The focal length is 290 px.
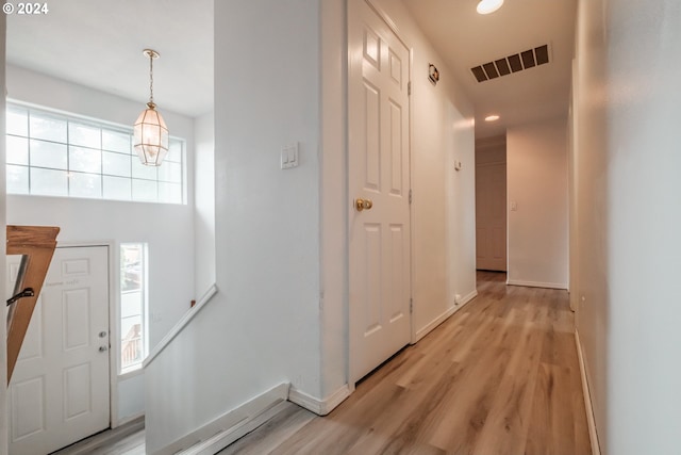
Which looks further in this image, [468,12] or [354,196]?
[468,12]

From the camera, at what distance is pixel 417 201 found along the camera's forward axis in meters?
2.15

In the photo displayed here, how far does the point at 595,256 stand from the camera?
1.15 m

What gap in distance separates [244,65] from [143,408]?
4.36 m

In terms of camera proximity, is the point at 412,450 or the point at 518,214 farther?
the point at 518,214

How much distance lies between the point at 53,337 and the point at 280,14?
12.9 ft

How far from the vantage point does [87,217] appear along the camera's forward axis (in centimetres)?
329

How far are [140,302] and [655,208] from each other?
4.75 m

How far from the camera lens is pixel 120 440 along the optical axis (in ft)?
11.0

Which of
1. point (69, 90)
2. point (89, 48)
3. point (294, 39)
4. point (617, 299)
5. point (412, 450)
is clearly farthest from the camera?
point (69, 90)

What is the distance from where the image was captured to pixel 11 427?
2.86 m

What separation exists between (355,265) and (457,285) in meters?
1.83

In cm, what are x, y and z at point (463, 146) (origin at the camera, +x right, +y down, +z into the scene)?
(135, -89, 318)

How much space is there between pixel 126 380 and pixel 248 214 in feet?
11.9

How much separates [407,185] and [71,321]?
3892mm

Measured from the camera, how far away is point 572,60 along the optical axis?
8.29 ft

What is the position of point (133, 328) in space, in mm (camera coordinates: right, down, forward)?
(-2705, 1321, 3789)

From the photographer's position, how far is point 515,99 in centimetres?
344

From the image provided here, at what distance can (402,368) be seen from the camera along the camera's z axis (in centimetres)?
171

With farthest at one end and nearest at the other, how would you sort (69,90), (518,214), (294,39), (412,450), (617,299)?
1. (518,214)
2. (69,90)
3. (294,39)
4. (412,450)
5. (617,299)

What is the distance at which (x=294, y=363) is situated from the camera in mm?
1374

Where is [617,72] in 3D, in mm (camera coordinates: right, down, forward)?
(734, -409, 768)

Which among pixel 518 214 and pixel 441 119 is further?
pixel 518 214
